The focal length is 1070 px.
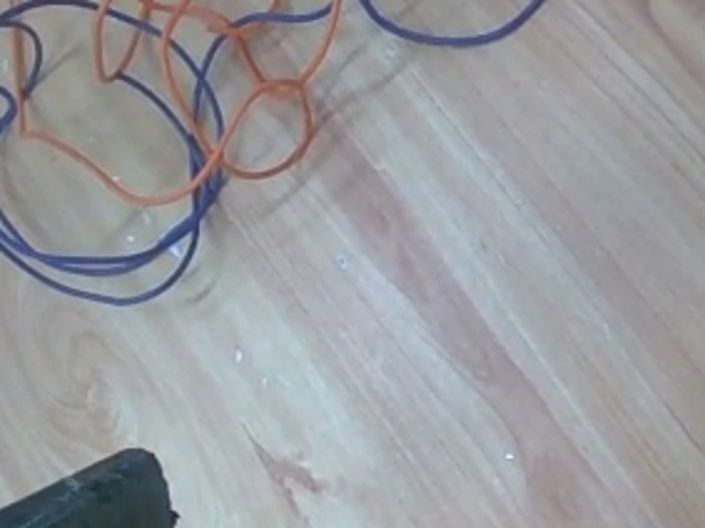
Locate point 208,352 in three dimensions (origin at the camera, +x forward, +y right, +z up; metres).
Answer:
(0.309, -0.039, -0.025)

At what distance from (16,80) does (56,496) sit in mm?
239

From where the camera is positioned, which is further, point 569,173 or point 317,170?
point 317,170

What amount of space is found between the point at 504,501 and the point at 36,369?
0.15 m

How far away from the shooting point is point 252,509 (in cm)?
29.9

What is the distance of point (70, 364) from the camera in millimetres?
328

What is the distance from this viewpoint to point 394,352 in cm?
28.4

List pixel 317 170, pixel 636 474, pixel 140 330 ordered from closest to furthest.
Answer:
1. pixel 636 474
2. pixel 317 170
3. pixel 140 330

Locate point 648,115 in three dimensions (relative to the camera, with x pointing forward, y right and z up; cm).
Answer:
(26.0, 7.4, 3.7)

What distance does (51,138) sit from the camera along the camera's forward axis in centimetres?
30.8

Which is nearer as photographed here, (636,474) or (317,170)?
(636,474)

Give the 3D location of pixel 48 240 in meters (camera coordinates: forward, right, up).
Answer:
(0.335, -0.088, 0.006)

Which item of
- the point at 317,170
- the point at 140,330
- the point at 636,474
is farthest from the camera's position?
the point at 140,330

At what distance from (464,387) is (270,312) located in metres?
0.06

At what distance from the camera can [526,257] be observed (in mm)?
271

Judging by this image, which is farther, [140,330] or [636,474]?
[140,330]

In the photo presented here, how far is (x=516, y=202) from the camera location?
0.896 feet

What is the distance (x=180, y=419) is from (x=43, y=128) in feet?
0.32

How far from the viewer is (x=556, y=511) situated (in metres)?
0.26

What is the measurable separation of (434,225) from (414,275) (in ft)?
0.05

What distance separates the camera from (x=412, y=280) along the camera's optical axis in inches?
11.17

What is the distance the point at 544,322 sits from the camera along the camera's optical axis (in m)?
0.27

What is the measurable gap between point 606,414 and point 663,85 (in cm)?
8.3
